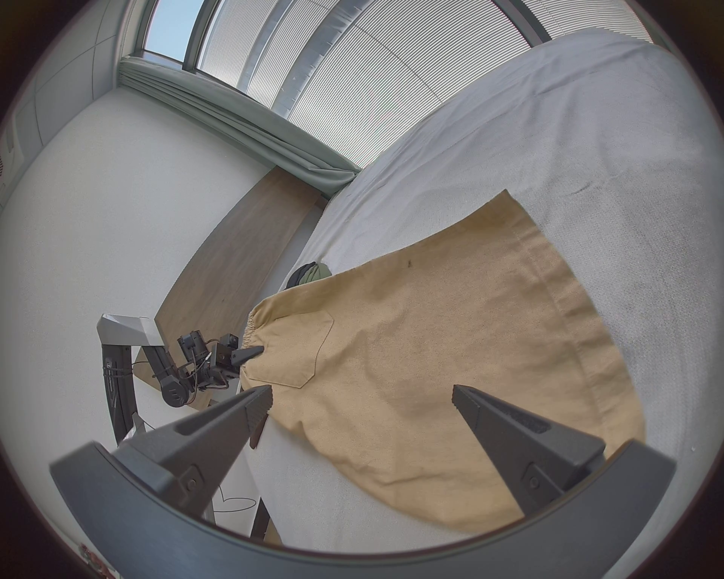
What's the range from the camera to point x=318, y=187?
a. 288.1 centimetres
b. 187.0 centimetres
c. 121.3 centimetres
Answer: c
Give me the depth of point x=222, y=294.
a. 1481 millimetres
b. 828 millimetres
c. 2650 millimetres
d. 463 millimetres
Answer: b
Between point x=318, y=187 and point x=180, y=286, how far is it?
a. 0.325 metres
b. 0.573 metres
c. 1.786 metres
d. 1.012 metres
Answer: d
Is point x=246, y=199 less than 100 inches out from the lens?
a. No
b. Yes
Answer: b
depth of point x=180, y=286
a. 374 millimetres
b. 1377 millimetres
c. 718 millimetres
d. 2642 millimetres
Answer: c
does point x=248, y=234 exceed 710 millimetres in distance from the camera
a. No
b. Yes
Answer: b
